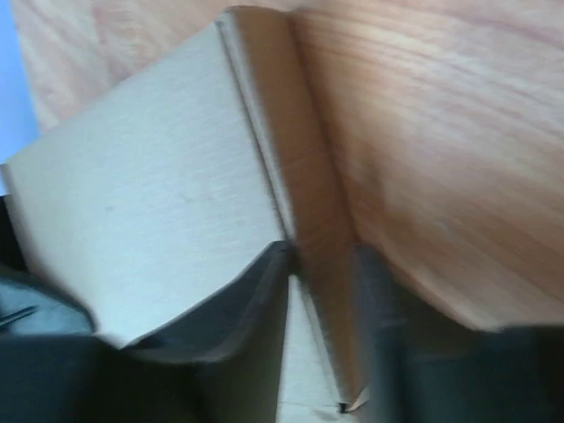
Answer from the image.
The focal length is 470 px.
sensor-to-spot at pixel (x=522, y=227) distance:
112 millimetres
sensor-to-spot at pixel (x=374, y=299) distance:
98 millimetres
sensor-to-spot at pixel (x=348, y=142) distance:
156 millimetres
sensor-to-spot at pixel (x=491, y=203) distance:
118 millimetres
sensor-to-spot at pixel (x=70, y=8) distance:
371 millimetres
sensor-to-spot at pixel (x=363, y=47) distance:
137 millimetres
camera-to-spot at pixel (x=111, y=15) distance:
303 millimetres
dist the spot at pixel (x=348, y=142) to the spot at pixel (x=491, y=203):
54 millimetres
